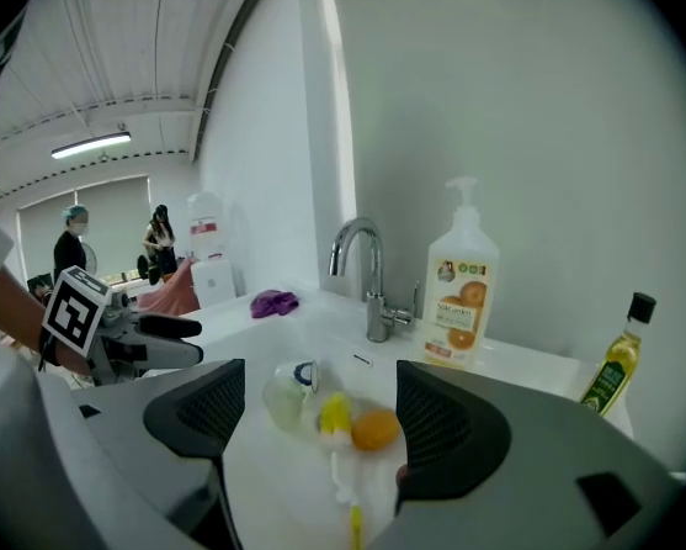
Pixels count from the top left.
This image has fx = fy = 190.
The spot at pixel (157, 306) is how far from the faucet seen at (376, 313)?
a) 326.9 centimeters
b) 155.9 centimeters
b) 155.9 centimeters
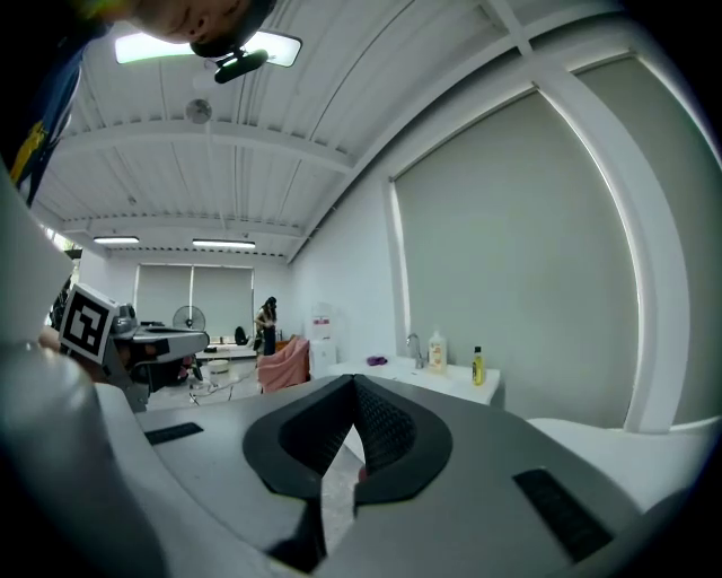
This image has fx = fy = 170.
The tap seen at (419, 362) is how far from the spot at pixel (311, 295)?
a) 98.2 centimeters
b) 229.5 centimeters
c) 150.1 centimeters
b) 229.5 centimeters
